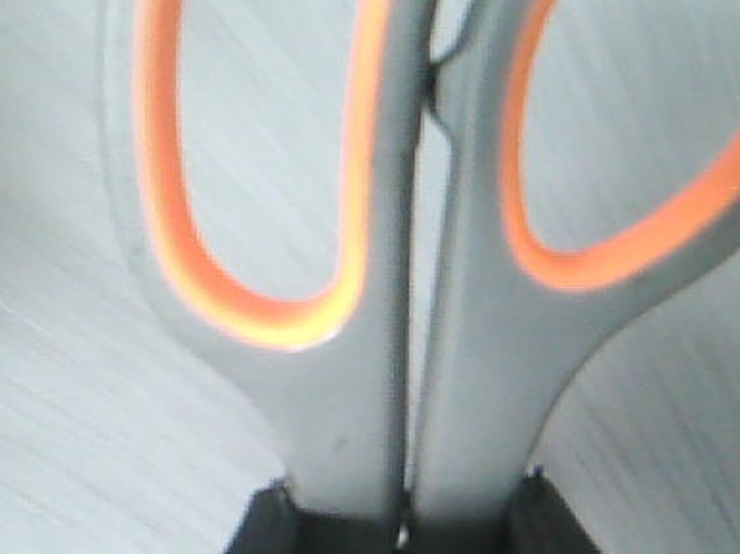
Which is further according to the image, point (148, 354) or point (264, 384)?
point (148, 354)

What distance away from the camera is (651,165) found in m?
0.262

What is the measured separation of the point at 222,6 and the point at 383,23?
0.222 metres

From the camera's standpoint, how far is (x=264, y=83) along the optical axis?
11.44 inches

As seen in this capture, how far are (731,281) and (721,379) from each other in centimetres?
2.7

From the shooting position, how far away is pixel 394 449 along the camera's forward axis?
10.2 cm

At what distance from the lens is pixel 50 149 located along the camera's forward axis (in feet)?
0.972

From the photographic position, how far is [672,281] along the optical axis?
9.6 centimetres

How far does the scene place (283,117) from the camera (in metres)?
0.288

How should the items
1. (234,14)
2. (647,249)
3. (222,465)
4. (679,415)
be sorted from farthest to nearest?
1. (234,14)
2. (222,465)
3. (679,415)
4. (647,249)

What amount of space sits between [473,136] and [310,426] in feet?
0.117

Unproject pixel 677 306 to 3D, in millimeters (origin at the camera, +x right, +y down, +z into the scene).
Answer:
(84, 8, 251)

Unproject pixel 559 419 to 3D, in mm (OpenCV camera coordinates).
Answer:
(51, 39, 251)

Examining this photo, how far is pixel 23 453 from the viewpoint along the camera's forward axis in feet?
0.909

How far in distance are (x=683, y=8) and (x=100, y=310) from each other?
19.1 cm

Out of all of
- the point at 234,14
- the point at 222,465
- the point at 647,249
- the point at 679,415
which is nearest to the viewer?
the point at 647,249

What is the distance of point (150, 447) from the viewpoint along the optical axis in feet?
0.889

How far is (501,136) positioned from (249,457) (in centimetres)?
19.3

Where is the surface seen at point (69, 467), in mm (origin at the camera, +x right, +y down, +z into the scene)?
(-87, 55, 274)

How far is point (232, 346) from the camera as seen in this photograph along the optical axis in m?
0.099

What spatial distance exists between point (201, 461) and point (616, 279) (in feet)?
0.637

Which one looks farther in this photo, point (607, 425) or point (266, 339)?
point (607, 425)
